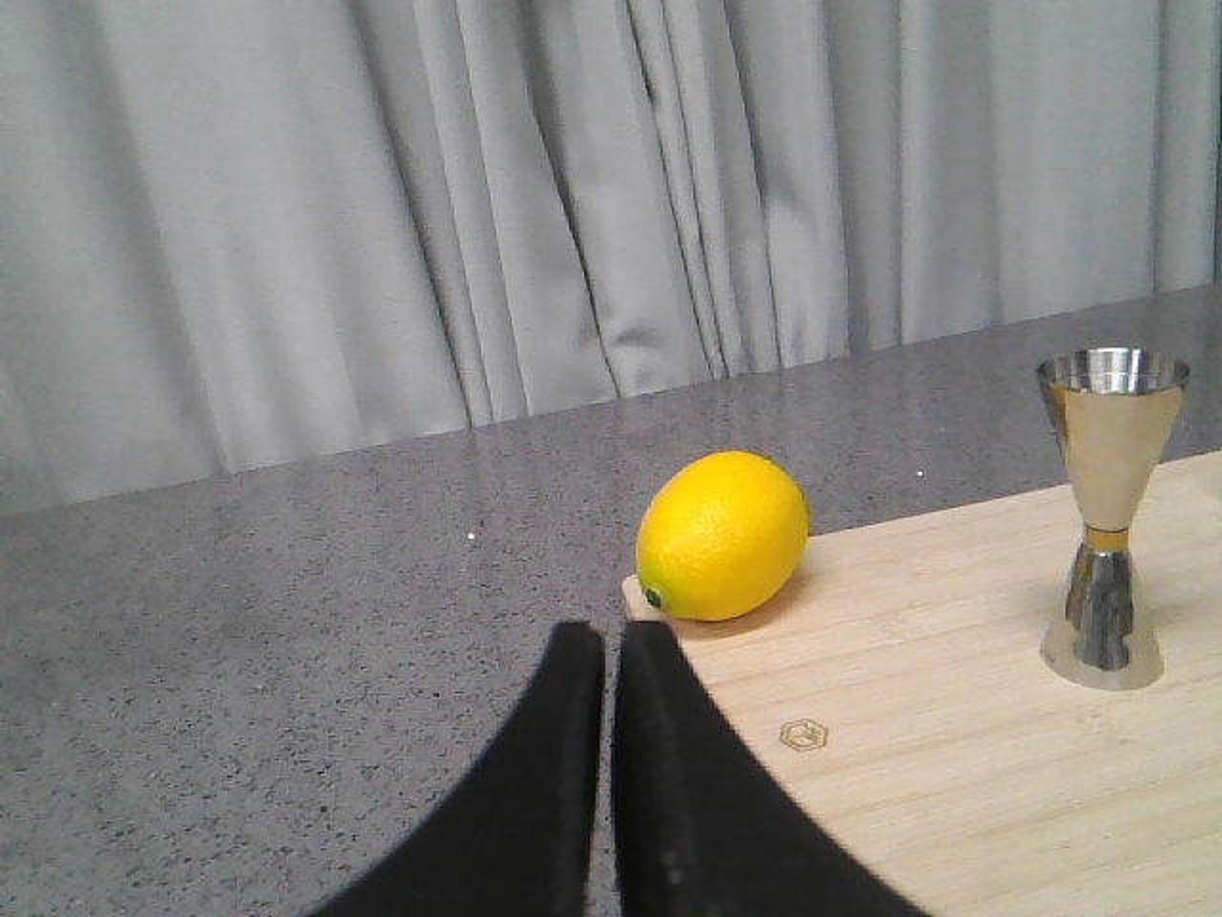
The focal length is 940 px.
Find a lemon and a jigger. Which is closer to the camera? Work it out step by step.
Lemon: pixel (728, 524), depth ≈ 38.5 cm
Jigger: pixel (1114, 400), depth ≈ 30.1 cm
Comparison: 30.1 < 38.5
Closer: jigger
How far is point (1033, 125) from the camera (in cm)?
80.5
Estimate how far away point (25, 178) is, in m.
0.633
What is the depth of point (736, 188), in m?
0.744
